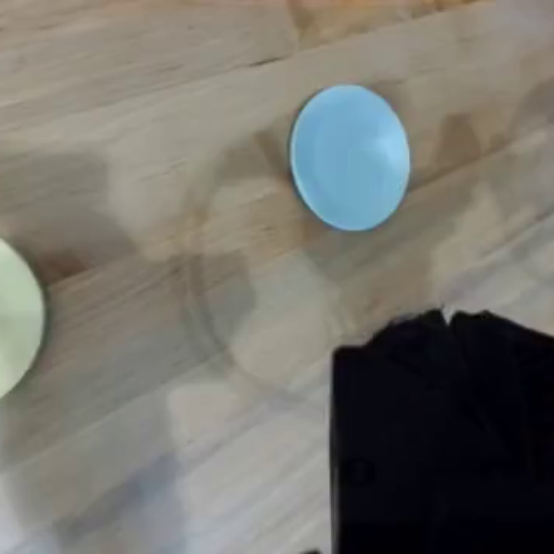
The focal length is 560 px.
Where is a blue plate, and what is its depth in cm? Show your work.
Pixel: (348, 143)
Endpoints: (349, 85), (349, 230)
Span in the image = 230 - 85 = 145 px
Real span ~ 11.4 cm
Depth = focal length * real span / span in the image = 560 * 11.4 / 145 = 44.0 cm
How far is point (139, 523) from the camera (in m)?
0.382
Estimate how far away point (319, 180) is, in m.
0.437
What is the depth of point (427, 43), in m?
0.493
